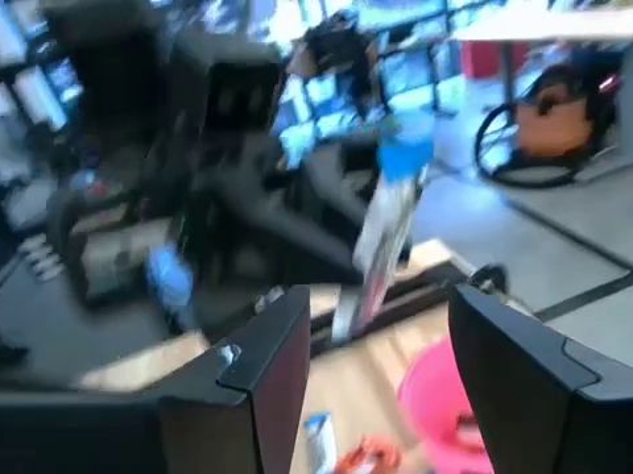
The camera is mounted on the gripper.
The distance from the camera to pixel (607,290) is 5.6 feet.
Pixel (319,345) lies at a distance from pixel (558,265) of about 5.6 feet.
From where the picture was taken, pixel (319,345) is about 2.2 feet away.
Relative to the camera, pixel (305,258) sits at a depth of 0.6 feet.
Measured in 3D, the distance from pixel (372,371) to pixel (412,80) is 14.5 feet.
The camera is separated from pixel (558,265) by 6.3 feet.
